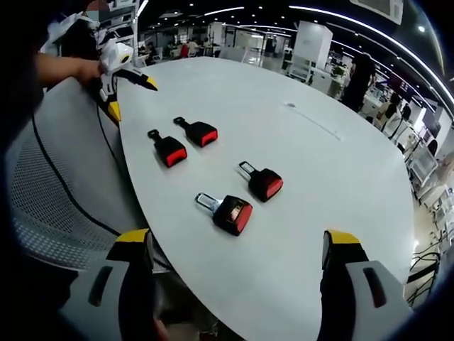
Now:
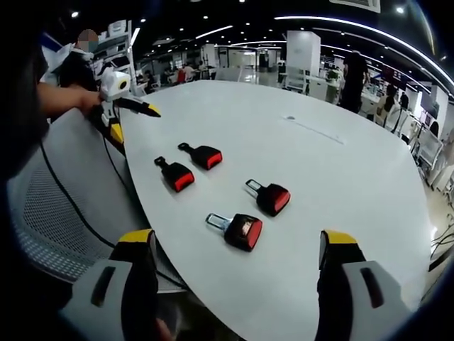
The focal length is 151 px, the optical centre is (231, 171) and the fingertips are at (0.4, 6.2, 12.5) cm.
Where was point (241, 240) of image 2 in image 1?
[229, 224]
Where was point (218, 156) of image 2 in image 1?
[214, 134]
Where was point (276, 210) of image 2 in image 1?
[267, 196]
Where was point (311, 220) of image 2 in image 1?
[301, 211]
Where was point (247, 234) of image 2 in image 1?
[236, 218]
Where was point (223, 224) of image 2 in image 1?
[213, 204]
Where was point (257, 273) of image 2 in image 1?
[243, 259]
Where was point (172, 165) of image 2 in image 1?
[165, 139]
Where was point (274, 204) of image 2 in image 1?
[266, 190]
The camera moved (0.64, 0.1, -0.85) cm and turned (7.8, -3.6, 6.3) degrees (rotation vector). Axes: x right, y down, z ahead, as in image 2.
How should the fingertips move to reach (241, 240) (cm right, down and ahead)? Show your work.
Match in image 1: (229, 224)
Lens distortion: small
Without the rotation = (229, 224) rotated by (-7.8, 3.6, -6.3) degrees = (246, 248)
Shift in y = 248 - 240 = 8 px, too small to triangulate
Estimated depth ≈ 20.9 cm
Right of the camera ≈ 1.5 cm
Down from the camera ≈ 10.5 cm
From the fingertips = (right, down, depth) - fingertips = (1.5, 10.5, 20.9) - (0.4, 6.2, 12.5) = (1.1, 4.3, 8.4) cm
Would the fingertips close on that exact spot? no
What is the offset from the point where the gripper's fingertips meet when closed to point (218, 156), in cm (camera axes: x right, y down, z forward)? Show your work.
Match in image 1: (214, 134)
Lens distortion: small
Without the rotation = (214, 134) rotated by (-7.8, 3.6, -6.3) degrees = (221, 157)
Shift in x = 221 - 218 = 3 px, too small to triangulate
Estimated depth ≈ 37.0 cm
Right of the camera ≈ -3.1 cm
Down from the camera ≈ -3.5 cm
From the fingertips = (right, down, depth) - fingertips = (-3.1, -3.5, 37.0) - (0.4, 6.2, 12.5) = (-3.5, -9.7, 24.5) cm
Would the fingertips close on that exact spot? no
